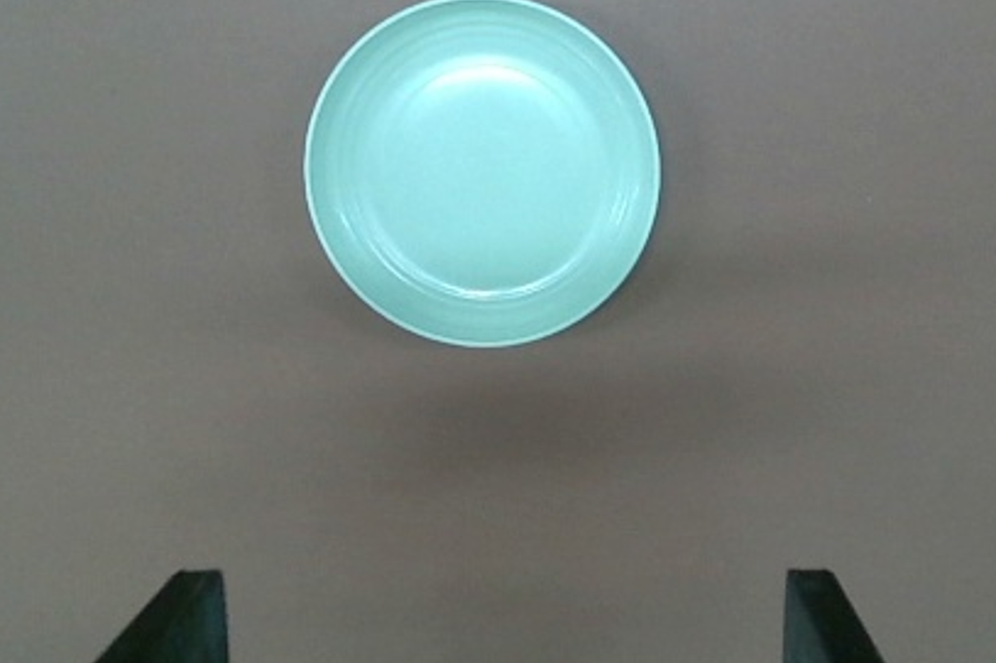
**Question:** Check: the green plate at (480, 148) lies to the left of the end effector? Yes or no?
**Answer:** Yes

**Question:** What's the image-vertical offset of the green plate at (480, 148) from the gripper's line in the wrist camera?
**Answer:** In the wrist camera image, the vertical offset of the green plate at (480, 148) from the gripper's pointing line is 8 centimetres up.

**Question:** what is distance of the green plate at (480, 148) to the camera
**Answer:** The estimated depth of the green plate at (480, 148) from the camera is 54 centimetres.

